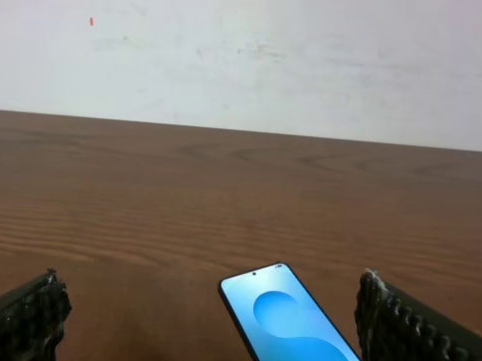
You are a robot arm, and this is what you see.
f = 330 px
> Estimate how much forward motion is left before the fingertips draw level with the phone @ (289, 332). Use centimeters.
11.0 centimeters forward.
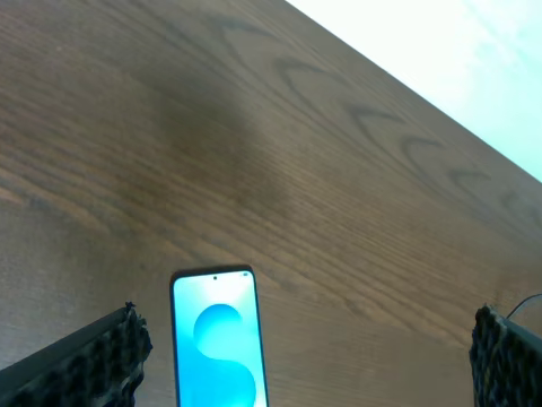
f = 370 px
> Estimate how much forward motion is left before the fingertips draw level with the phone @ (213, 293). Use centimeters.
18.2 centimeters forward.
